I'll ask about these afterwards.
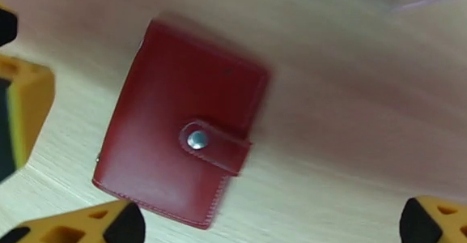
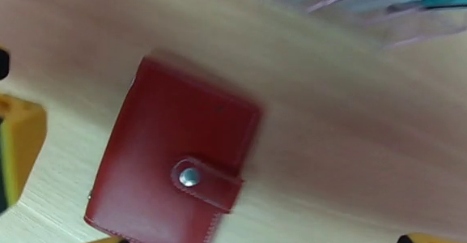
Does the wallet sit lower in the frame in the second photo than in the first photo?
yes
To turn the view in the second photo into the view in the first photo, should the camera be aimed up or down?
down
